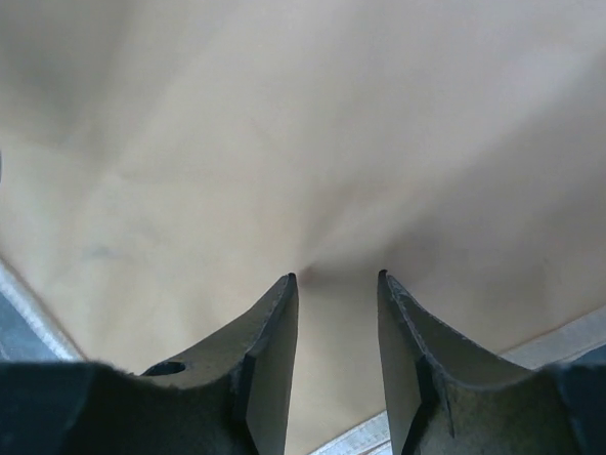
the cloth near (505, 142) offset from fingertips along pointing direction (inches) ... 1.1
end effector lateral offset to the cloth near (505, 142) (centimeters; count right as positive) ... +5.2
